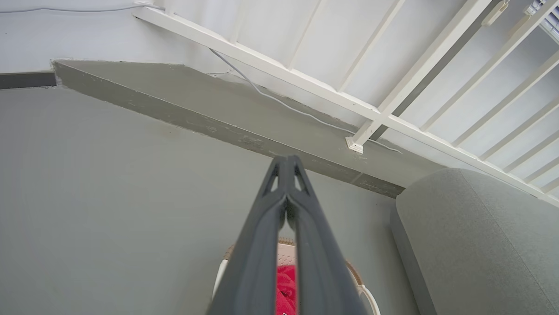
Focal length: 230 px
**Question:** Ranking the spot at [35, 194] and the spot at [301, 111] by distance from the camera, which comes out farther? Return JSON.
**Answer:** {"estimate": "spot at [301, 111]"}

**Question:** The spot at [44, 263] and the spot at [73, 116]: which one is nearer to the camera? Return JSON.
**Answer:** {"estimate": "spot at [44, 263]"}

**Question:** Give me the range from the camera to the spot at [501, 139]. Answer in centimetres. Roughly is fine. Return JSON.
**Answer:** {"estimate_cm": 95}

**Question:** What is the distance between the camera and the spot at [412, 279]? Answer in centimetres. Roughly is fine. Return JSON.
**Answer:** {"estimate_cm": 61}

**Question:** What is the distance between the camera and the spot at [128, 273]? Answer in centimetres. Roughly is fine. Return JSON.
**Answer:** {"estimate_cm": 41}

**Question:** what's the real distance the spot at [501, 139] to the spot at [73, 116]
Answer in centimetres. Roughly is fine. Return JSON.
**Answer:** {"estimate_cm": 154}

**Question:** Estimate the distance that separates the spot at [128, 273] and the spot at [412, 279]. Answer in centimetres. Roughly is fine. Return JSON.
**Answer:** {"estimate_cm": 67}

